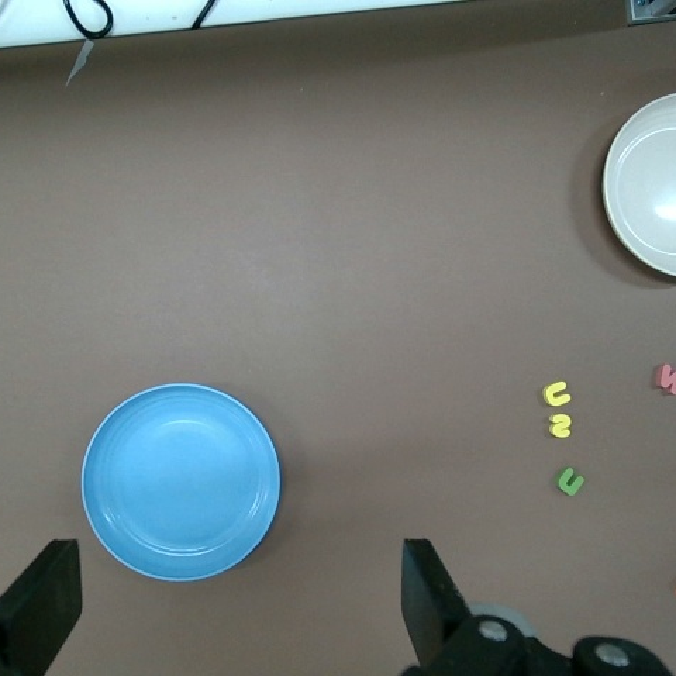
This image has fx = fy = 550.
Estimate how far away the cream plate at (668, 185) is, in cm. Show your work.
Actual size ≈ 18.8 cm
Edges: (662, 96), (662, 273)
Apparent size = 273 − 96 = 177 px
Distance from the camera = focal length × actual size / apparent size = 550 × 18.8 / 177 = 58.4 cm
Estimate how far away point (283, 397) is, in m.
0.572
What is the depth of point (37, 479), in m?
0.563
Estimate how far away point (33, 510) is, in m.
0.563
